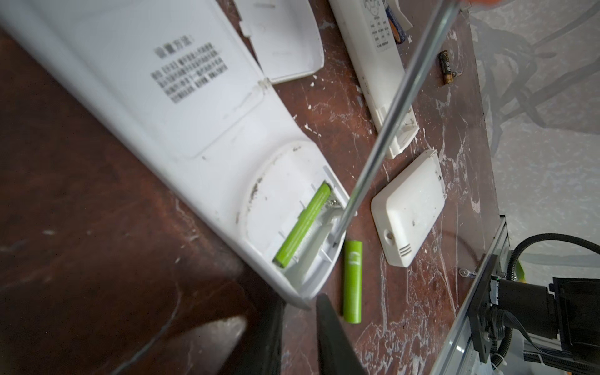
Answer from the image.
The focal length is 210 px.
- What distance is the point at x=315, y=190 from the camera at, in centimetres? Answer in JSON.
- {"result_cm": 9.4}
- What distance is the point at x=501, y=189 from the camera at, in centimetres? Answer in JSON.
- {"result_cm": 54.0}
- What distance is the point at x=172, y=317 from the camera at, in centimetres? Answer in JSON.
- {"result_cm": 7.2}
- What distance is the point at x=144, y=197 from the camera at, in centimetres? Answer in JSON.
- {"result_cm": 7.0}
